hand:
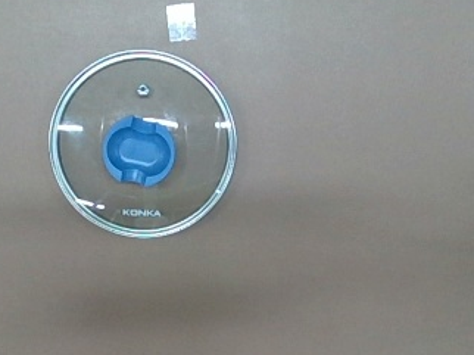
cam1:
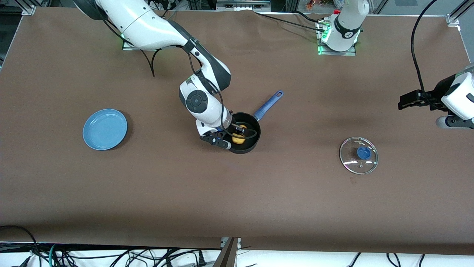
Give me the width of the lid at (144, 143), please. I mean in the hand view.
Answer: Probably around 170 millimeters.
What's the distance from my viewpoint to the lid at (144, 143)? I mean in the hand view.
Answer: It's about 483 millimeters away.
